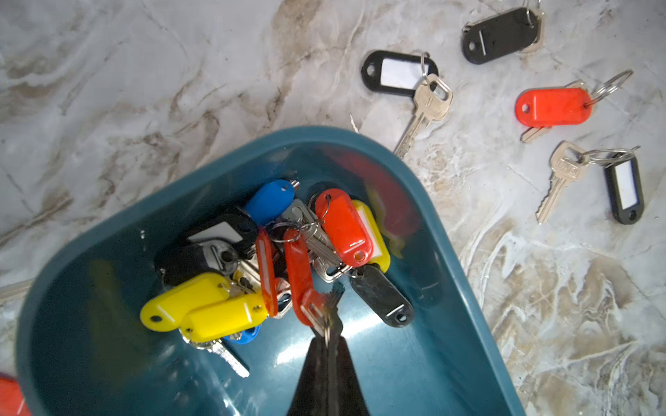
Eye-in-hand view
Say the depth of pixel x=467, y=113.
[1] 24.6 centimeters [2] 15.0 centimeters
[2] 15.0 centimeters
Say the depth of pixel x=588, y=46.
[1] 15.2 centimeters [2] 7.4 centimeters
[1] 15.2 centimeters
Say the depth of pixel x=498, y=36.
[1] 24.4 centimeters [2] 14.4 centimeters
[2] 14.4 centimeters
